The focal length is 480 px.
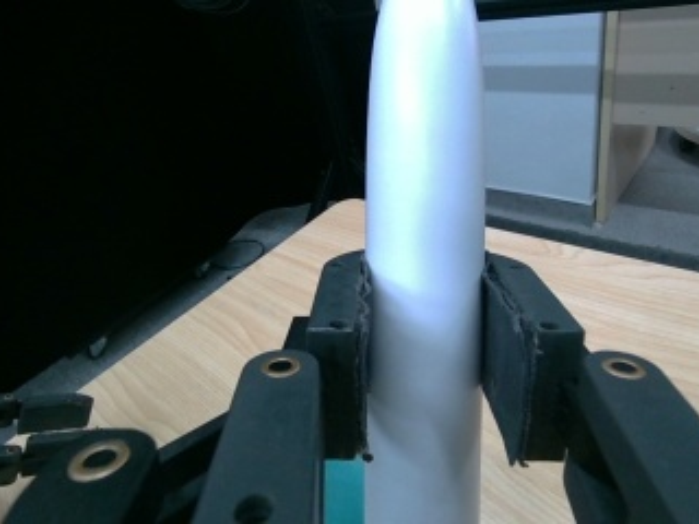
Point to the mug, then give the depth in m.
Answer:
(346,492), 0.229 m

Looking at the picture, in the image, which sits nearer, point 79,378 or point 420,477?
point 420,477

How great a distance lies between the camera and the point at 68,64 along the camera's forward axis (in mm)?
1089

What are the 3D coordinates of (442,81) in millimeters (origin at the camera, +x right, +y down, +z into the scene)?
(17, -33, 87)

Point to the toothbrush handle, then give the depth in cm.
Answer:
[422, 271], 8.9 cm

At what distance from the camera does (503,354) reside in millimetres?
83

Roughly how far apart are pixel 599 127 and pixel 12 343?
1.577m

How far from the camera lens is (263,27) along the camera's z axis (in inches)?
55.55

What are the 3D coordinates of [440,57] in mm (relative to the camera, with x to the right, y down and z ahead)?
(17, -38, 87)

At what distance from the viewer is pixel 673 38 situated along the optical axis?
3.359ft

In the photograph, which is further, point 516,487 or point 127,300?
point 127,300

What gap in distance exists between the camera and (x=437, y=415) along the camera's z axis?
9.1 cm

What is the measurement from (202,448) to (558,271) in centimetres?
40.6

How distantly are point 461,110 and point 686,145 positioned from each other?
1.974 meters

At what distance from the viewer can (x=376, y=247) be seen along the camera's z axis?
0.094 meters

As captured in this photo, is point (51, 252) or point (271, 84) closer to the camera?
point (51, 252)

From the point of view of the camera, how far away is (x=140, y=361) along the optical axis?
1.507 feet

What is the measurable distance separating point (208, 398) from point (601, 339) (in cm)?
31.4

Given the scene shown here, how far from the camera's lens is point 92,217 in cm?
121.8
